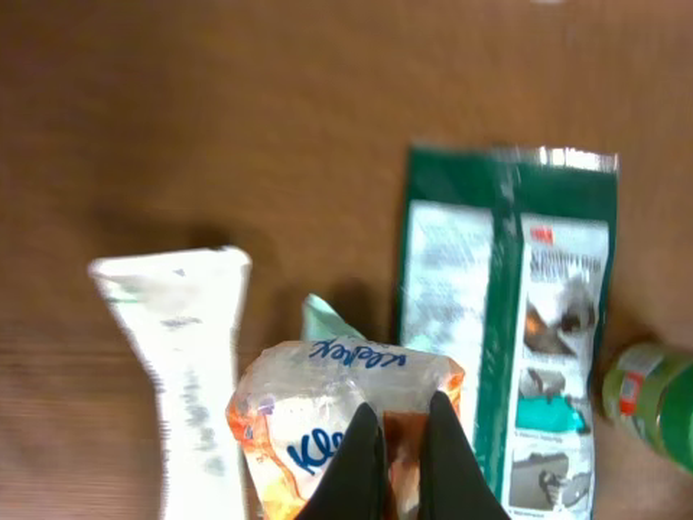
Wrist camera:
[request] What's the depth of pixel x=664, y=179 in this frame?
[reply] Depth: 30.7cm.
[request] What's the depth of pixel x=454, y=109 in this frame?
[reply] Depth: 30.8cm.
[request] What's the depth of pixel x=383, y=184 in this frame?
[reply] Depth: 30.6cm.
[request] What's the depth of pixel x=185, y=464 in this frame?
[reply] Depth: 25.1cm.
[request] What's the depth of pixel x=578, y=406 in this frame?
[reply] Depth: 27.7cm.
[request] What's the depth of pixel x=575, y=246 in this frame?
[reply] Depth: 28.9cm.
